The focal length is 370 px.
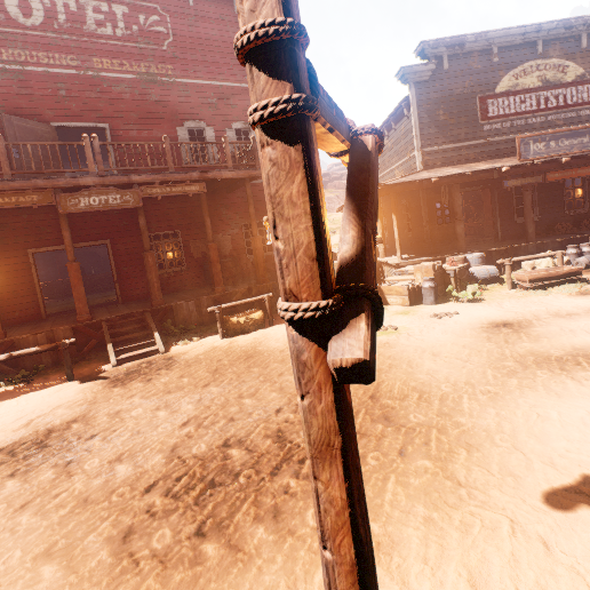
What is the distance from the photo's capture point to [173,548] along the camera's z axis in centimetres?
329

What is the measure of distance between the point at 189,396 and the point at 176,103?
1188cm

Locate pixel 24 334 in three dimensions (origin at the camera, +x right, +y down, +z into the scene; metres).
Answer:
(-7.02, 1.00, 9.42)

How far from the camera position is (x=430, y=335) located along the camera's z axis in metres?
7.87

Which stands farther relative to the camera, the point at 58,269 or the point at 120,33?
the point at 58,269

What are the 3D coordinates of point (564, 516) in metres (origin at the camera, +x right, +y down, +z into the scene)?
(2.14, 1.75, 3.06)

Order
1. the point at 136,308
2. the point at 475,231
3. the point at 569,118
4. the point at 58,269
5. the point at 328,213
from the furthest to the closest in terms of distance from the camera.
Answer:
the point at 328,213 > the point at 58,269 > the point at 475,231 > the point at 569,118 > the point at 136,308

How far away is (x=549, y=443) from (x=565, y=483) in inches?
24.7

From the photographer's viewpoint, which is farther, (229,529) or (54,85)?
(54,85)

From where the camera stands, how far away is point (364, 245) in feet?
4.61

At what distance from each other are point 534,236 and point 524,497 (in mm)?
12300

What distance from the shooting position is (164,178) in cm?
1047

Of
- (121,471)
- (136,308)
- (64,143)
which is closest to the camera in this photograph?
(121,471)

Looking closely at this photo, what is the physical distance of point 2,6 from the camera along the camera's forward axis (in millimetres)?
10726

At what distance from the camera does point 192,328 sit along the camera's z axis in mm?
10964

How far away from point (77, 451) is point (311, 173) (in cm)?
569

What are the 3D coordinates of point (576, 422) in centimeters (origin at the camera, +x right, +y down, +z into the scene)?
(312, 140, 421)

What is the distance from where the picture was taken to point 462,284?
1123cm

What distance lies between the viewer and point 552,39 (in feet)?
44.7

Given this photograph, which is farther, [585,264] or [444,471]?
[585,264]

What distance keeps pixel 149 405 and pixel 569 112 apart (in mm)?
17781

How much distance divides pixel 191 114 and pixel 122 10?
4021 millimetres

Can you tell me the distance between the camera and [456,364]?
20.4 ft
